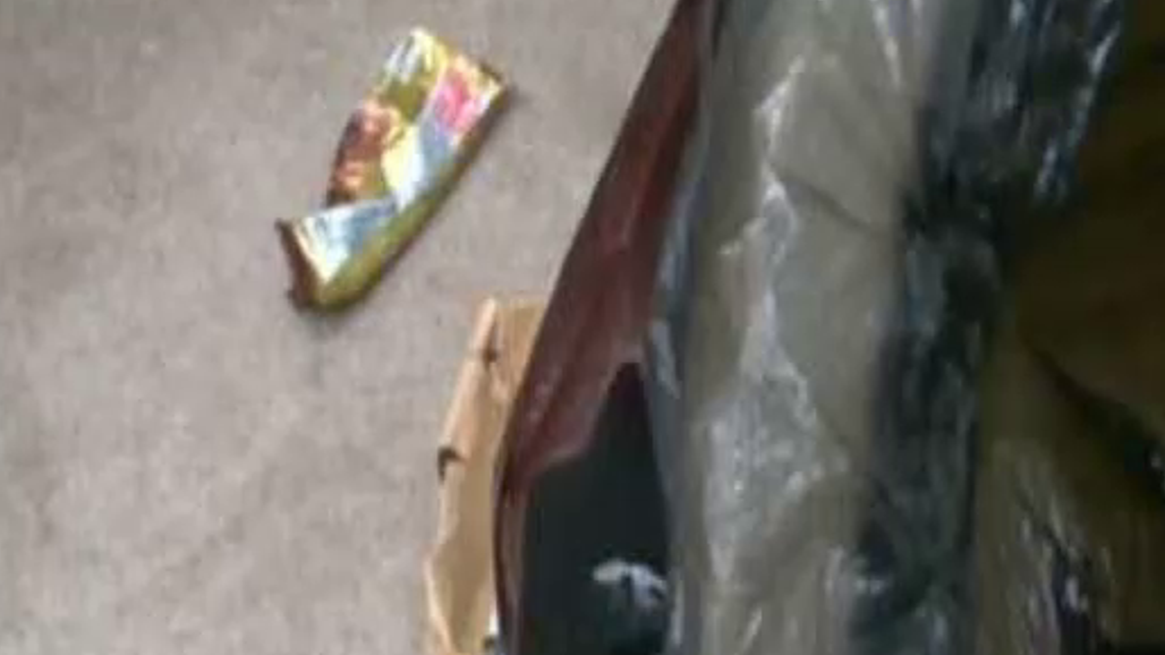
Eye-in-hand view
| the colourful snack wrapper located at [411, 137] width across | 66 millimetres |
